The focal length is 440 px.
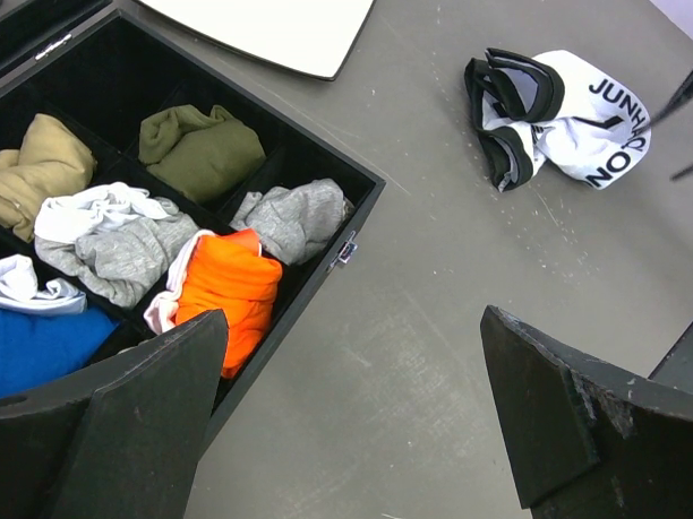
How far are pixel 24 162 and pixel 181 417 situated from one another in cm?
28.3

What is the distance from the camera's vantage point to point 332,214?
0.326 metres

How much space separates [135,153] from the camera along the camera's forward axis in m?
0.318

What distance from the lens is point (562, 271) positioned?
41.0cm

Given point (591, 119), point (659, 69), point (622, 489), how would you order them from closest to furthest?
point (622, 489)
point (591, 119)
point (659, 69)

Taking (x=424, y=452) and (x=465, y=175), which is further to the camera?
(x=465, y=175)

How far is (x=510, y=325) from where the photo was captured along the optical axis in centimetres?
12.2

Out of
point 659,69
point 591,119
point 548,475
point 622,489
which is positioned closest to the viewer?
point 622,489

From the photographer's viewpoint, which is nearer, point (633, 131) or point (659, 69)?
point (633, 131)

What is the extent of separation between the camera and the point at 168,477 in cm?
10.3

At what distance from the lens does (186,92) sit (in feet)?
1.130

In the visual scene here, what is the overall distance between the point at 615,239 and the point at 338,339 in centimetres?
30.2

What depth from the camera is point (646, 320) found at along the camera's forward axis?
40.8cm

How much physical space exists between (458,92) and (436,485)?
1.240 feet

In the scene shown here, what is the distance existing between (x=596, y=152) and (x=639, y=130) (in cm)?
4.3

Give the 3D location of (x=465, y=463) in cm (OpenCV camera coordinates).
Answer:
(9.0, 15.4, 32.9)

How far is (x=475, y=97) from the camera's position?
44.3 centimetres

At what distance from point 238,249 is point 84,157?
0.483 ft

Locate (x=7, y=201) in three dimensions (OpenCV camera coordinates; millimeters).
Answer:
(-210, -36, 272)

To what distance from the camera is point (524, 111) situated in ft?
1.389

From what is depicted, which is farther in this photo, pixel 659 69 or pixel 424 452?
pixel 659 69

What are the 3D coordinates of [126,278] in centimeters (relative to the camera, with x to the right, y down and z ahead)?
(-13.3, 1.2, 26.6)

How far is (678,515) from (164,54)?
376 millimetres
